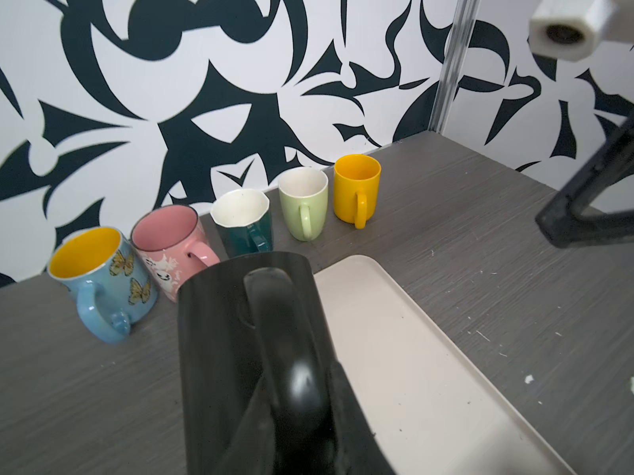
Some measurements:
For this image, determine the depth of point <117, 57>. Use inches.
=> 14.6 in.
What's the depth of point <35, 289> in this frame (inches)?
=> 16.7 in.
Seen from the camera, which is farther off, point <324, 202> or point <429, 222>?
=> Point <429, 222>.
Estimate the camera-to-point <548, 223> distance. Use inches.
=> 5.4 in.
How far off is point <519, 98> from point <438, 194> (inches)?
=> 11.6 in.
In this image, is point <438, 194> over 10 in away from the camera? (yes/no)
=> Yes.
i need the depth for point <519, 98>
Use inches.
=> 24.3 in.
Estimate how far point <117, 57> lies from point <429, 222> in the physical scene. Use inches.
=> 22.6 in.
